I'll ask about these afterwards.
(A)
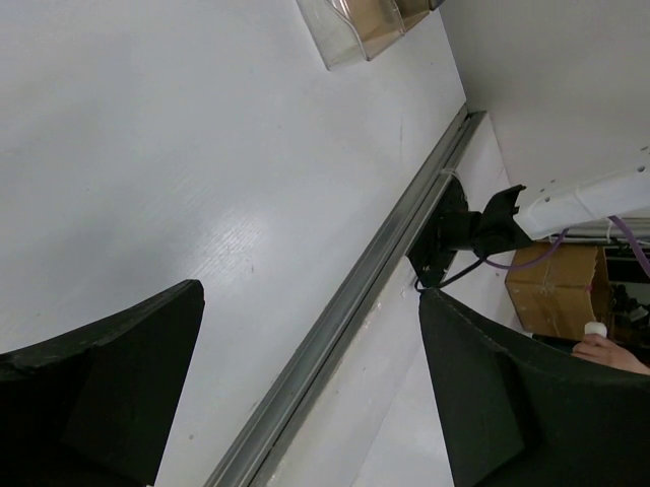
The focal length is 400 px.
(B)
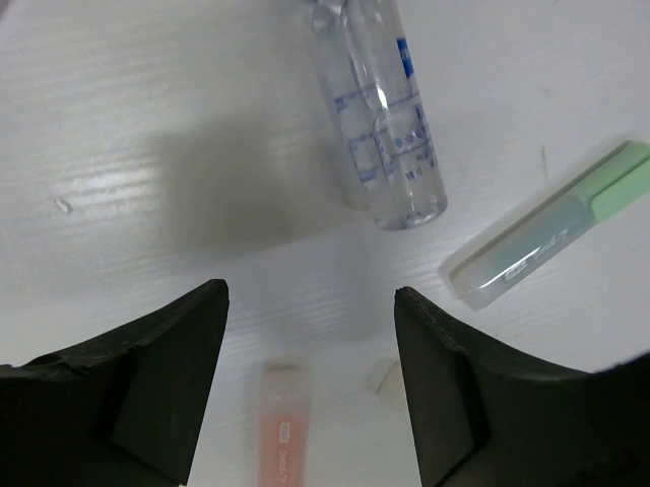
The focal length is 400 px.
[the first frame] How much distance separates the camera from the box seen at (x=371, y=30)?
That's 20.0in.
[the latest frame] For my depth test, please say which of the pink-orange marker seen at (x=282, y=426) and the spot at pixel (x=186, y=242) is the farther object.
The pink-orange marker seen at (x=282, y=426) is the farther one.
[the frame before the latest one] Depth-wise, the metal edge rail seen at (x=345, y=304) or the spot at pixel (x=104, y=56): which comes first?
The closer one is the spot at pixel (x=104, y=56).
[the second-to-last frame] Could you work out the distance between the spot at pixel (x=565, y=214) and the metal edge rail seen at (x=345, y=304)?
About 11.4in, straight-line.
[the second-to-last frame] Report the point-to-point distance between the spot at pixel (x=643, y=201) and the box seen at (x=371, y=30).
roughly 14.7in
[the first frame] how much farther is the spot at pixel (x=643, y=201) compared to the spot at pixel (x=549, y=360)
It's 13.6in farther away.
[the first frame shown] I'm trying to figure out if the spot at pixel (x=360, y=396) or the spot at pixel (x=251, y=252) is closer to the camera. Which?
The nearer one is the spot at pixel (x=251, y=252).
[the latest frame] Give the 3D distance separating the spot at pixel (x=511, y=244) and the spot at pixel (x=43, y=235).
I'd say 8.3in.
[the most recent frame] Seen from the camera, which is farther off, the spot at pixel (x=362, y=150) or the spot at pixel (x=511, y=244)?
the spot at pixel (x=511, y=244)
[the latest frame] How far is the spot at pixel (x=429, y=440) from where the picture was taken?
That's 3.9in.
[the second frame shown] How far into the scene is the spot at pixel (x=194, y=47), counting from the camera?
About 5.9in.
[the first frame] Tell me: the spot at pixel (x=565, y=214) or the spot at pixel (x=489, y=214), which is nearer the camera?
The spot at pixel (x=565, y=214) is closest.
